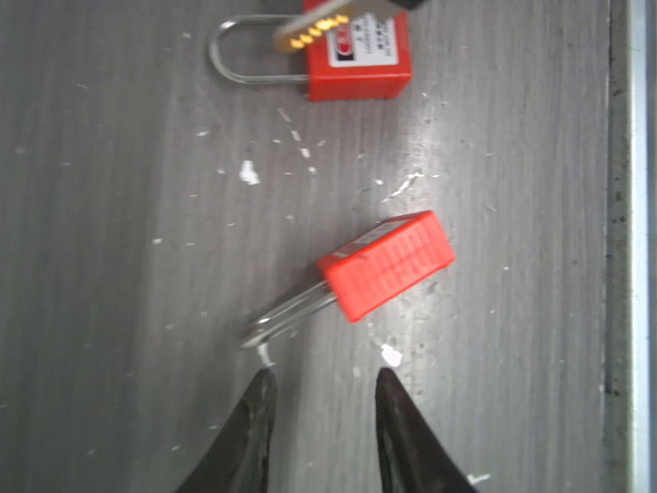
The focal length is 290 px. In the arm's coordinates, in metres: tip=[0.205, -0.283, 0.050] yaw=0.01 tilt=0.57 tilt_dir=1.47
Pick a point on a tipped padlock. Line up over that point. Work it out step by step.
Tipped padlock: at (387, 266)
Where the gripper would land: (313, 346)
Gap right in the image: about 0.024 m
Gap up in the image: about 0.037 m
Image right, in the arm's axes = (cos(yaw), sin(yaw)) = (cos(0.01), sin(0.01)) = (1.000, 0.010)
Image up, in the arm's axes = (-sin(yaw), cos(yaw)) = (-0.010, 1.000)
Move = gap right * image right + gap up * image up = 0.024 * (1.000, 0.010) + 0.037 * (-0.010, 1.000) = (0.024, 0.037) m
Goal = tip + move = (0.205, -0.283) + (0.024, 0.037) = (0.229, -0.246) m
Length of the move = sqrt(0.024^2 + 0.037^2) = 0.044 m
Lined up before the move (within 0.02 m)? 0.044 >= 0.02, so no
